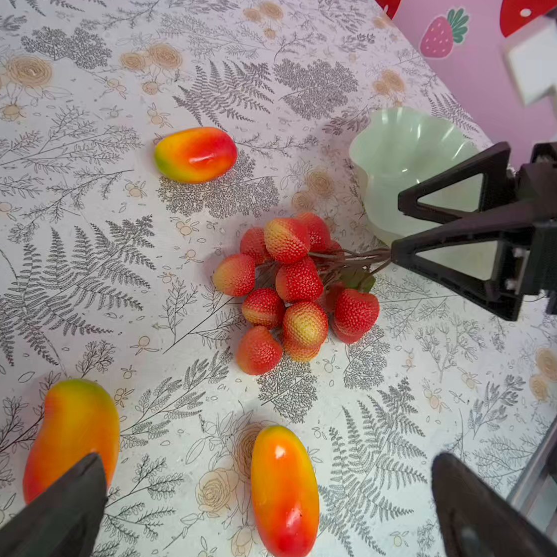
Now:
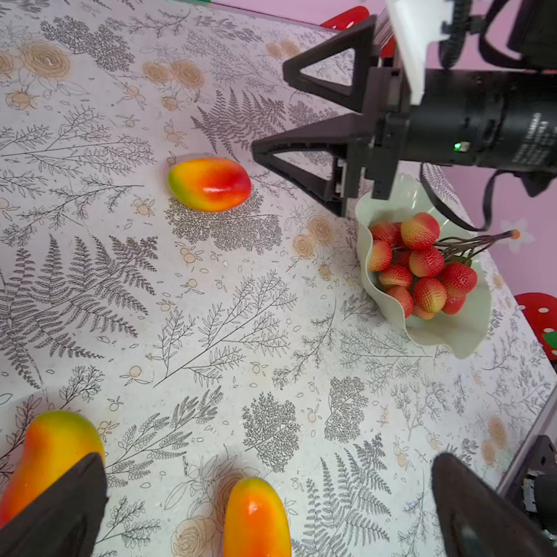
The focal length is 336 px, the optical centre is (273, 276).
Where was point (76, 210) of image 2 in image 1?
[73, 202]
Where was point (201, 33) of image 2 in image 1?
[174, 14]
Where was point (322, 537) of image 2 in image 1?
[351, 482]
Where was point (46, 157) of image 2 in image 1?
[40, 159]
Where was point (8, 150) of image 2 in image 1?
[6, 159]
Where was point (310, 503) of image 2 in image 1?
[335, 451]
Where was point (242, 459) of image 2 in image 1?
[258, 413]
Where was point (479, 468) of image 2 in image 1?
[528, 404]
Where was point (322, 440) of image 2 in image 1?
[342, 389]
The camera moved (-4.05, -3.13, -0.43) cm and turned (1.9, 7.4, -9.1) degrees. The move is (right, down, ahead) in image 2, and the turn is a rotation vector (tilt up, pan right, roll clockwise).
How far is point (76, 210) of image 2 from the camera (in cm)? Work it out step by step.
Match in image 1: (73, 202)
Lens distortion: small
Without the rotation = (73, 202) rotated by (-1.9, -7.4, 9.1) degrees = (26, 171)
Disparity in x = 26 - 76 = -50 px
Pixels from centre = 26 - 273 = -247 px
Depth = (focal length * move right - pixels from centre * move ahead) / disparity = (336 * (-4.05) - (-247) * (-0.43)) / (-50) = (-1360.8 - 106.21) / (-50) = -1467.01 / (-50) = 29.3 cm
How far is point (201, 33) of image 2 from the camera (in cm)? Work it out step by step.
Match in image 1: (174, 14)
Lens distortion: small, but non-square pixels can throw off triangulation
Depth by eye ≈ 44.6 cm
